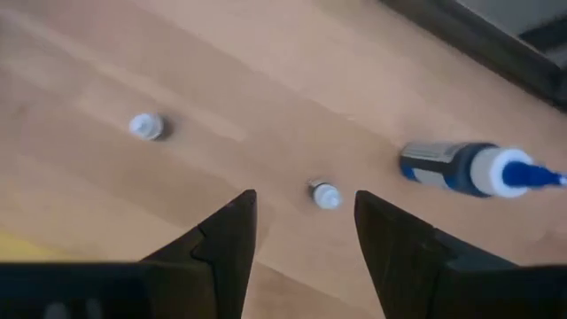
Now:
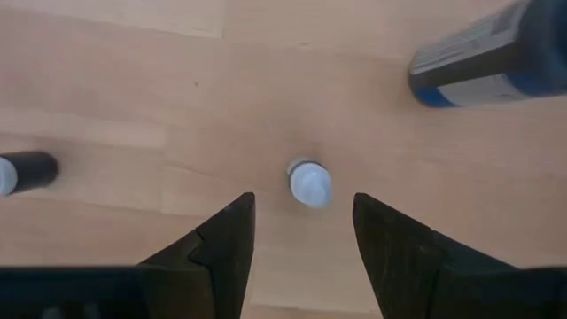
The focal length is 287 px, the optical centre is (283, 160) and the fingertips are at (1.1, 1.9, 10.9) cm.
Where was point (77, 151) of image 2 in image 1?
[186, 124]
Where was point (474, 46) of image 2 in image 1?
[435, 156]
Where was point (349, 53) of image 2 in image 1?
[370, 130]
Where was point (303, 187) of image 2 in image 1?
[324, 195]
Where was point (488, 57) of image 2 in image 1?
[439, 164]
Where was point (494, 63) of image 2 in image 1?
[440, 168]
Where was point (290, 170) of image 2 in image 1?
[315, 185]
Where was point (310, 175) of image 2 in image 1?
[331, 190]
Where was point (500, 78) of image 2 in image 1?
[441, 176]
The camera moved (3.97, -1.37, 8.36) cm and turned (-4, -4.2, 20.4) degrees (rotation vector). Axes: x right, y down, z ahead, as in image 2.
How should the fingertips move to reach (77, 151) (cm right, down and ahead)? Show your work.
Match in image 1: (186, 124)
Lens distortion: small
With the camera's turn undone = (186, 124) rotated by (4, 4.2, -20.4) degrees = (198, 137)
Disparity in x = 198 − 77 = 121 px
Pixels from centre = 198 − 283 = -85 px
Depth = (focal length × move right − pixels from centre × move ahead) ÷ disparity = (287 × 3.97 − (-85) × 8.36) ÷ 121 = (1139.39 − (-710.6)) ÷ 121 = 1849.99 ÷ 121 = 15.3 cm
Right of the camera = (x − centre x) × depth ÷ focal length = (77 − 283) × 15.3 ÷ 287 = -11.0 cm
Down from the camera = (y − centre y) × depth ÷ focal length = (151 − 160) × 15.3 ÷ 287 = -0.5 cm
Offset = (right, down, depth) − fingertips = (-11.0, -0.5, 15.3) − (1.1, 1.9, 10.9) = (-12.1, -2.4, 4.4) cm
Would closing now pinch that exact spot? no
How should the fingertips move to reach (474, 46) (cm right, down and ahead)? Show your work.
Match in image 1: (435, 156)
Lens distortion: small
With the camera's turn undone = (435, 156) rotated by (4, 4.2, -20.4) degrees = (449, 76)
Disparity in y = 76 − 46 = 30 px
Pixels from centre = 76 − 160 = -84 px
Depth = (focal length × move down − pixels from centre × move ahead) ÷ disparity = (287 × (-1.37) − (-84) × 8.36) ÷ 30 = (-393.19 − (-702.24)) ÷ 30 = 309.05 ÷ 30 = 10.3 cm
Right of the camera = (x − centre x) × depth ÷ focal length = (474 − 283) × 10.3 ÷ 287 = 6.9 cm
Down from the camera = (y − centre y) × depth ÷ focal length = (46 − 160) × 10.3 ÷ 287 = -4.1 cm
Offset = (right, down, depth) − fingertips = (6.9, -4.1, 10.3) − (1.1, 1.9, 10.9) = (5.8, -6.0, -0.6) cm
Would closing now pinch that exact spot? no
